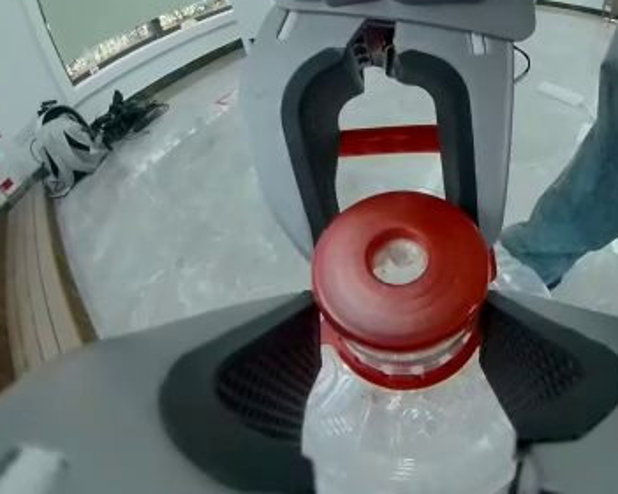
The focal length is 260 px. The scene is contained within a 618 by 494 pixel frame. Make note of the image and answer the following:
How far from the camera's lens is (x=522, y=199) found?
62.3 cm

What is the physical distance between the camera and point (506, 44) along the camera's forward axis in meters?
0.064

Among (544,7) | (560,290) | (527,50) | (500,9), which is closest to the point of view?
(500,9)

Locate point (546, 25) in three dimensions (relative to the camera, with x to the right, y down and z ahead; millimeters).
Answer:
(2262, -2121, 1269)

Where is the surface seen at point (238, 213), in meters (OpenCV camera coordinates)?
(-0.237, -0.105, 0.928)

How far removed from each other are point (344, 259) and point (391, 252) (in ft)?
0.040

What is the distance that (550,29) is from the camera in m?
1.219

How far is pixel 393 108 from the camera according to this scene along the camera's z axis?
106.8 cm

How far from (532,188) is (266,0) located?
83.65 inches

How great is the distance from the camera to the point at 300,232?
0.423 feet

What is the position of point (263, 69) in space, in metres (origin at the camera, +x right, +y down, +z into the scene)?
(-0.025, -0.074, 0.102)

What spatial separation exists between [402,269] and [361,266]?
1.0cm

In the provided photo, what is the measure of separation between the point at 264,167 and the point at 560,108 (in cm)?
140.9

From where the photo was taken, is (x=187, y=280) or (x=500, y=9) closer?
(x=500, y=9)

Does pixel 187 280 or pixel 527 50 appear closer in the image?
pixel 187 280

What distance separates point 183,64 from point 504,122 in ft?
9.731

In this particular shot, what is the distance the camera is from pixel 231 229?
0.896m

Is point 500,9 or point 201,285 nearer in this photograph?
point 500,9

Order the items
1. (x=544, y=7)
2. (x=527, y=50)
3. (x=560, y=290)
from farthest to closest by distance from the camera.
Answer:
(x=544, y=7) → (x=527, y=50) → (x=560, y=290)

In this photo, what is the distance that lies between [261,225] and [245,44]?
198.6 cm

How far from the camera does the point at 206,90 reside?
1804 mm

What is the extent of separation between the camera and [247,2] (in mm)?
1558

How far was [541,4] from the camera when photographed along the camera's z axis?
5.777ft
